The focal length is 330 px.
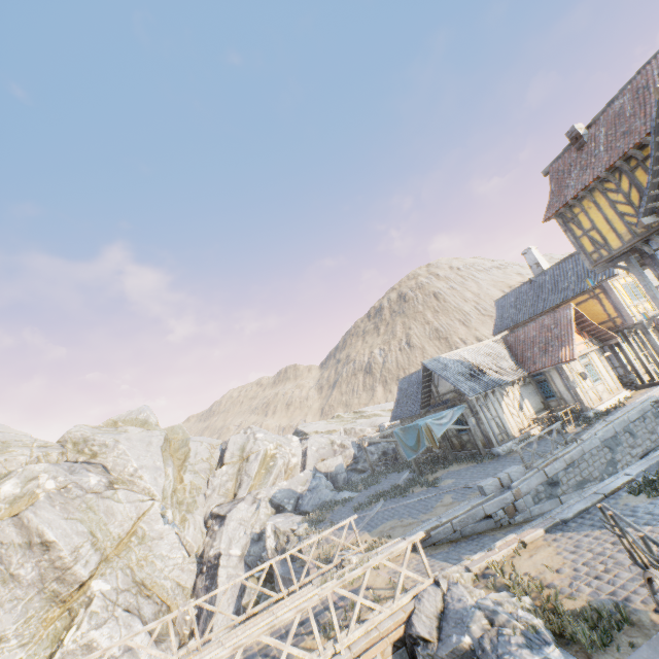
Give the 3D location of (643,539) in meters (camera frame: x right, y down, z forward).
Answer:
(4.23, 2.83, 4.45)

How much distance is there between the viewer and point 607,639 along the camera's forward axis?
5.08 metres

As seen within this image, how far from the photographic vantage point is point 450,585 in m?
7.68

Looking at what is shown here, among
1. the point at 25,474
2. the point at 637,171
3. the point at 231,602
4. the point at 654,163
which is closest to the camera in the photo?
the point at 654,163

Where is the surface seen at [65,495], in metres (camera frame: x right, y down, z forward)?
(-16.26, 10.24, 20.28)

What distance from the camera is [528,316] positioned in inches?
1011

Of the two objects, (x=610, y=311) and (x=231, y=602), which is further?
(x=610, y=311)

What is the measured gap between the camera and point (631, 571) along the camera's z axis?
6367 mm

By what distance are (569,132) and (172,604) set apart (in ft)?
108

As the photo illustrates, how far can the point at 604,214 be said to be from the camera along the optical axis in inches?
542

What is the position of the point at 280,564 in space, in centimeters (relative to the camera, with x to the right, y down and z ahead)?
(-250, 1204, 1686)

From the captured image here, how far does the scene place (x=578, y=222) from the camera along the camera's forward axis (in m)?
14.8

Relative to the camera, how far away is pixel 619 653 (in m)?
4.90

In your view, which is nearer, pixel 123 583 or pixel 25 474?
pixel 123 583

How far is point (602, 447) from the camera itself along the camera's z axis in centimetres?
1525

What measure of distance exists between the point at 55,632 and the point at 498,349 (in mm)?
29758

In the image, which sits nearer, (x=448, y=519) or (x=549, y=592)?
(x=549, y=592)

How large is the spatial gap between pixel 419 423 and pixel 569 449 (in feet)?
22.3

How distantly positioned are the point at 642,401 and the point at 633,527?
17940mm

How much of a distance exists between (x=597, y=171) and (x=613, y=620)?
15.0 m

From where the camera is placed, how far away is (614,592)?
6.04 m

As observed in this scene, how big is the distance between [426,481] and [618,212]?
15.0 metres

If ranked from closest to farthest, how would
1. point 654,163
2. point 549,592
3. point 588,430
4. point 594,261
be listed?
point 549,592 < point 654,163 < point 594,261 < point 588,430
